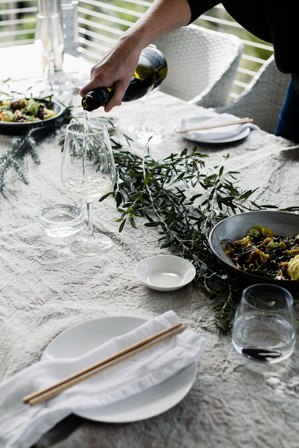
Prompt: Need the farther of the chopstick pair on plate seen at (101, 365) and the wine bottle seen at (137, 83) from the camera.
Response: The wine bottle is further.

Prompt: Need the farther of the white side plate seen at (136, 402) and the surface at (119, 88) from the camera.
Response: The surface at (119, 88) is further.

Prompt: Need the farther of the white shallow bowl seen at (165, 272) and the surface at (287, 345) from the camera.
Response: The white shallow bowl seen at (165, 272) is further.

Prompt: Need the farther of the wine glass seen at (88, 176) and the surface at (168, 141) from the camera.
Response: The surface at (168, 141) is further.

